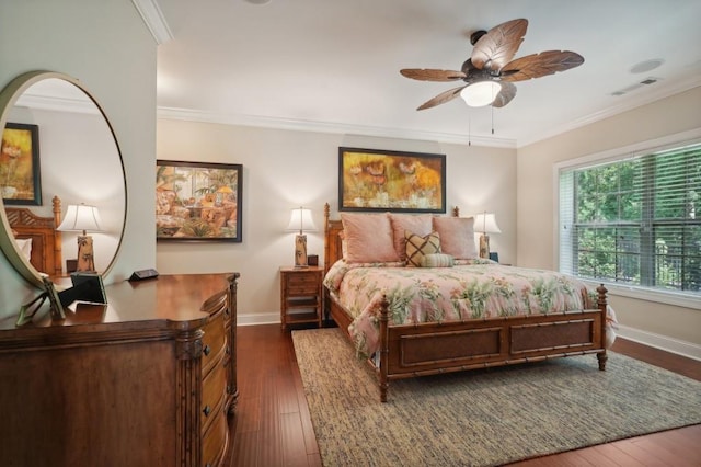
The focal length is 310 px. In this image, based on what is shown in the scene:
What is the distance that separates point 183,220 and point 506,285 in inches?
137

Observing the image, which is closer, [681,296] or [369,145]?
[681,296]

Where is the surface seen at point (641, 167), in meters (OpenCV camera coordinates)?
(3.11, -0.71, 3.31)

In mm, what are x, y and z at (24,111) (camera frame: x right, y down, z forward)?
(-1047, -392, 997)

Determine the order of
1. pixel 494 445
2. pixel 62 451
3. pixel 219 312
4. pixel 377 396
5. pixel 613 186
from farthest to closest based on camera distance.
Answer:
pixel 613 186, pixel 377 396, pixel 494 445, pixel 219 312, pixel 62 451

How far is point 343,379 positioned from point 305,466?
0.89 meters

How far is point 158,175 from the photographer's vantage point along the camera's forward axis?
3580 mm

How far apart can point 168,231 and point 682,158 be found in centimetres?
542

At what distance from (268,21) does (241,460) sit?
8.74 feet

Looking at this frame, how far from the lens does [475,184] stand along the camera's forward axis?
475cm

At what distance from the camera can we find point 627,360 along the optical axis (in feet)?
9.07

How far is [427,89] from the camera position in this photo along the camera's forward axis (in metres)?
3.12

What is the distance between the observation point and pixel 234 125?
12.6 ft

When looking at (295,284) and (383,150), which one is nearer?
(295,284)

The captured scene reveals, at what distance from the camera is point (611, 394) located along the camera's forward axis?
7.13 ft

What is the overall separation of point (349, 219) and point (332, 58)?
1.65 m

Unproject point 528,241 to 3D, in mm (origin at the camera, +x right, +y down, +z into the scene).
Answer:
(2701, 125, 4707)

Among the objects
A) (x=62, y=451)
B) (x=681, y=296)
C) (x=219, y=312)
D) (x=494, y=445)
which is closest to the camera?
(x=62, y=451)

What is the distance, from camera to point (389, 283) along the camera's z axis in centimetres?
234

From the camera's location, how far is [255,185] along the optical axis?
12.8 ft

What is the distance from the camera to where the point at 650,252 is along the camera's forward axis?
10.6 feet

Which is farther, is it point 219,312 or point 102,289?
point 219,312

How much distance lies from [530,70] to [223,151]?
10.7ft
